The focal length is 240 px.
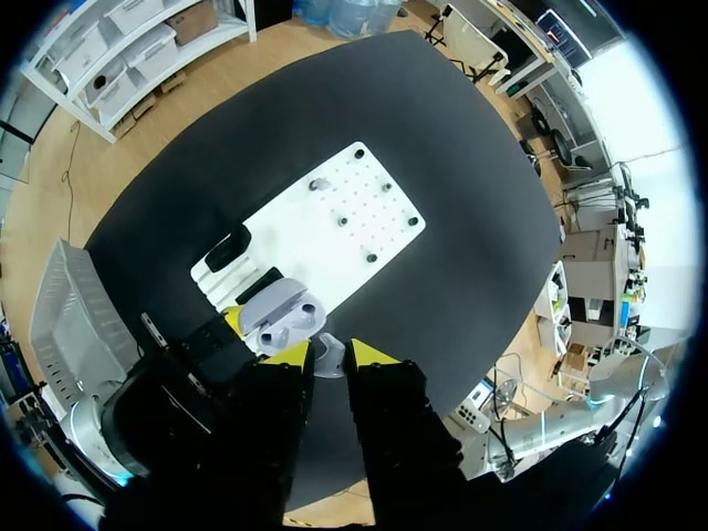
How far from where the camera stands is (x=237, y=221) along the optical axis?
27.9cm

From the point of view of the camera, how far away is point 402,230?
0.31m

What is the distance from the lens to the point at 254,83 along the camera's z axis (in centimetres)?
28.6

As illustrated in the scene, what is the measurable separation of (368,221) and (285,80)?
0.890 feet

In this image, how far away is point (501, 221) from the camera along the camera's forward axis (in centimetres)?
35.8

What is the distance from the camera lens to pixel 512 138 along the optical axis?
382 mm

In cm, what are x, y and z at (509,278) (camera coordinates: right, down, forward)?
(32.3, 3.8, 36.0)

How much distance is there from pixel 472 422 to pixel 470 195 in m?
0.53

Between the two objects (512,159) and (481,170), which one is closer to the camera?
(481,170)

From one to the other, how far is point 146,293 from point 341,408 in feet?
1.09

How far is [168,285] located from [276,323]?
230 mm

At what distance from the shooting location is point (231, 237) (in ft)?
0.83

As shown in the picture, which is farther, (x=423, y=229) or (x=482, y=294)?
(x=482, y=294)

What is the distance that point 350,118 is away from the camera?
1.012ft

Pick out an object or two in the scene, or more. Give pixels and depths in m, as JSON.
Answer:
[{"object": "earbud", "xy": [326, 358], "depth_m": 0.101}, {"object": "case", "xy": [278, 319], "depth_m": 0.136}]

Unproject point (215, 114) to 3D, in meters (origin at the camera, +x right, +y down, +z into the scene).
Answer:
(-0.191, -0.220, 0.271)

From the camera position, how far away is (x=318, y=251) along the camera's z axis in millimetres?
290

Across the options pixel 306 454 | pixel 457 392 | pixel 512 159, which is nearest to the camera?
pixel 306 454
